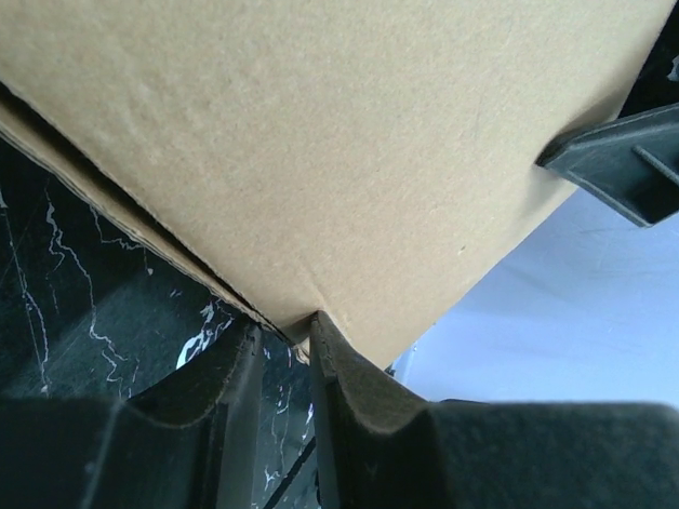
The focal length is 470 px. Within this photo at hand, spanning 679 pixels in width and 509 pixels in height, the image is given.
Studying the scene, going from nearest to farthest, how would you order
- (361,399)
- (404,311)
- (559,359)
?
(361,399), (404,311), (559,359)

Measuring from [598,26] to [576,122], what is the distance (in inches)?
1.83

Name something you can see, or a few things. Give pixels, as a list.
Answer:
- box (295, 137)

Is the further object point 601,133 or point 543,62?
point 601,133

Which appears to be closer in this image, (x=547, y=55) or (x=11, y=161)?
(x=11, y=161)

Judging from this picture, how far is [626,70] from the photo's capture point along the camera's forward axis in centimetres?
19.6

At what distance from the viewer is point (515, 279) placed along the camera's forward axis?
720mm

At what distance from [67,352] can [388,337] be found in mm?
135

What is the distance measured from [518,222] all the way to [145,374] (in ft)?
0.591

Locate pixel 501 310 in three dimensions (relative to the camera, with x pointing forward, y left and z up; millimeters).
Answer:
(750, -248, -87)

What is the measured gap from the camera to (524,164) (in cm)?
19.1

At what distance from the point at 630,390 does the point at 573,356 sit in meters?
0.087

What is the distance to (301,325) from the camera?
0.509ft

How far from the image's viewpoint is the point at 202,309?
190 mm

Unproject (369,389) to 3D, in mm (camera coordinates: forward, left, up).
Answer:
(82, -5, -24)

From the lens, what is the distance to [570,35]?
5.92 inches

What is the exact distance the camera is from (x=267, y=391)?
0.936 feet

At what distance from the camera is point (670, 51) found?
23.6 cm
